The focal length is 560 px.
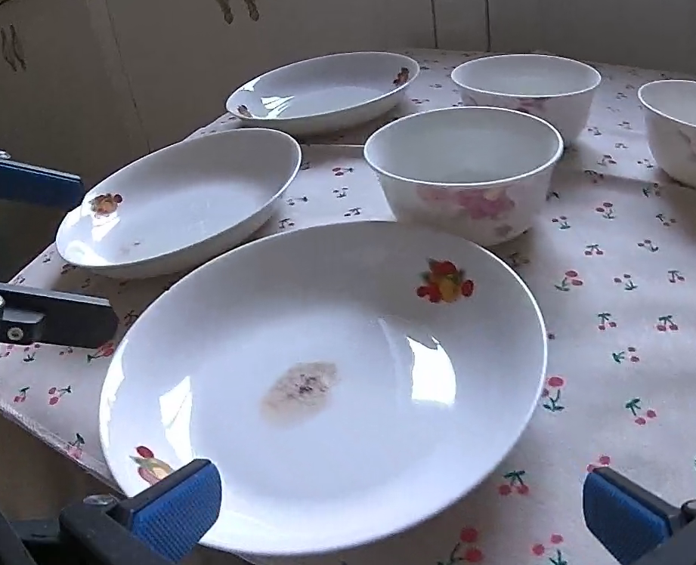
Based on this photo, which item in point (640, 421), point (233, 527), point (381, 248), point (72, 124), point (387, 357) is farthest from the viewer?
point (72, 124)

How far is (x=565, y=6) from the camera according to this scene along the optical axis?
0.70 metres

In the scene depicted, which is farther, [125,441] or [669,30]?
[669,30]

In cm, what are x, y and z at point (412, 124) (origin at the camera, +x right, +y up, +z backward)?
(3.8, 9.8, -33.6)

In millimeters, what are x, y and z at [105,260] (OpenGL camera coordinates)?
(-168, 18, -364)

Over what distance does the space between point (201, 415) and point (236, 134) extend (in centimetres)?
26.3

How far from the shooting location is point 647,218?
0.30 m

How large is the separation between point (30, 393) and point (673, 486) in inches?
12.45

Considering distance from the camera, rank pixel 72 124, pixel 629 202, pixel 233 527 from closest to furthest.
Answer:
1. pixel 233 527
2. pixel 629 202
3. pixel 72 124

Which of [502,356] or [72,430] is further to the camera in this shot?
[72,430]

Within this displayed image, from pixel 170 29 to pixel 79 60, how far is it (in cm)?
34.2

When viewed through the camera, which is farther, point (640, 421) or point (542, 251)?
point (542, 251)

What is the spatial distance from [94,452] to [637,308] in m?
0.27

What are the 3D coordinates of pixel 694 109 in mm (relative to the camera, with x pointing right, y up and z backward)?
(253, 137, -348)

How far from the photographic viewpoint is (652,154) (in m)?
0.34

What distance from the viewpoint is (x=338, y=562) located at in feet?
0.57

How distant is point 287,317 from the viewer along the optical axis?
0.907 feet

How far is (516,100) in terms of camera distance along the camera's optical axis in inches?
13.39

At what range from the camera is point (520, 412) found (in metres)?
0.17

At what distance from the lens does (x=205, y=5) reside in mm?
970

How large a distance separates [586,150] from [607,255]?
0.14 meters

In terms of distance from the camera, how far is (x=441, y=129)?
0.34 m

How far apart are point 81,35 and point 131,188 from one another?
101.6 cm
